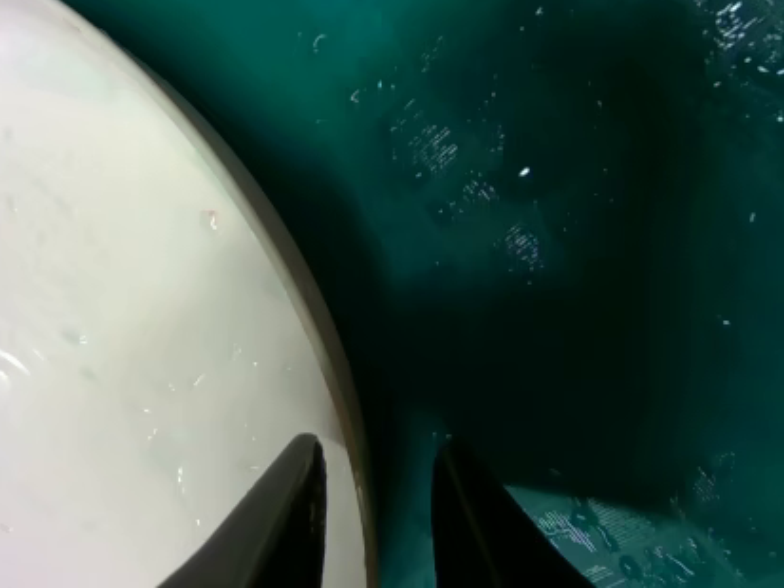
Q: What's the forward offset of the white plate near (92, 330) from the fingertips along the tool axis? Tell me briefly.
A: 2.8 cm from the fingertips.
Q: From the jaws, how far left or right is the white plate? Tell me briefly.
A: Roughly 5.4 cm to the left.
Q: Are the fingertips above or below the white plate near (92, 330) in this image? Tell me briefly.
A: In the image, the fingertips are below the white plate near (92, 330).
